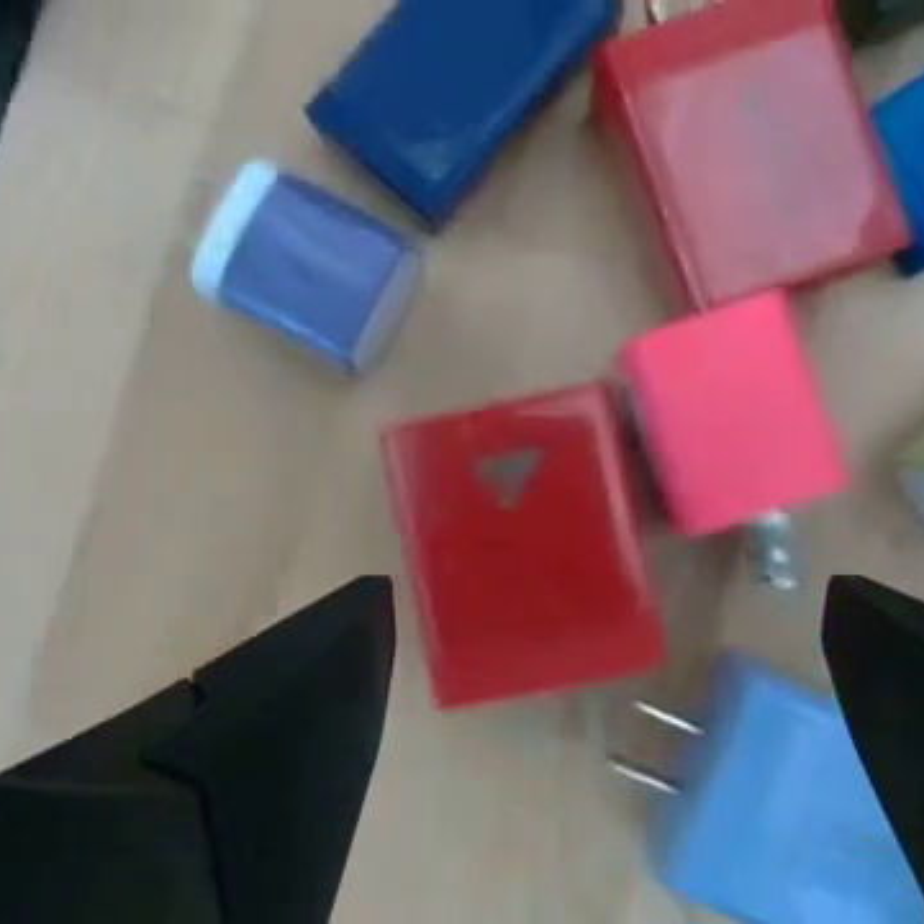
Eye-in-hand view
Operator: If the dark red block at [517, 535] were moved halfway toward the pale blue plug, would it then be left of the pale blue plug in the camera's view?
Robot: yes
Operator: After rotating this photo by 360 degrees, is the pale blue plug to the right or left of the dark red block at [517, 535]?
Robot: right
